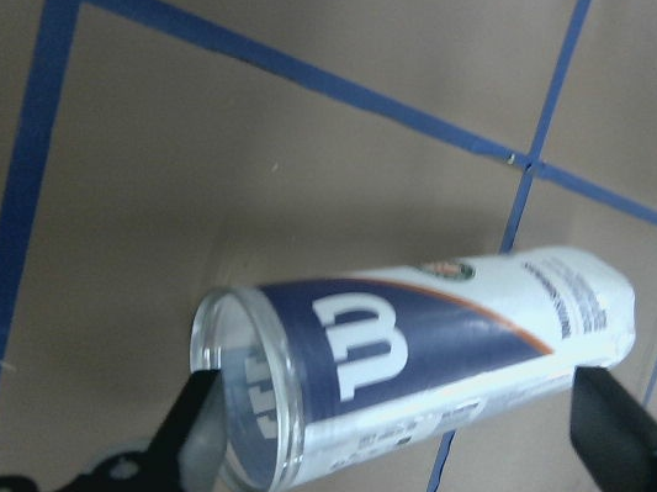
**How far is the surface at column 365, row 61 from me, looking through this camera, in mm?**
about 246 mm

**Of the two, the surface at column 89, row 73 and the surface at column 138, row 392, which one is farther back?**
the surface at column 138, row 392

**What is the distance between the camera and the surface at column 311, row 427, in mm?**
about 180 mm

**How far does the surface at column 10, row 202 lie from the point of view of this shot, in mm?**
about 188 mm

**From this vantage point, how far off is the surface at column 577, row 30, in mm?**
about 316 mm

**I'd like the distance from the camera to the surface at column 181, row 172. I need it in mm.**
about 215 mm

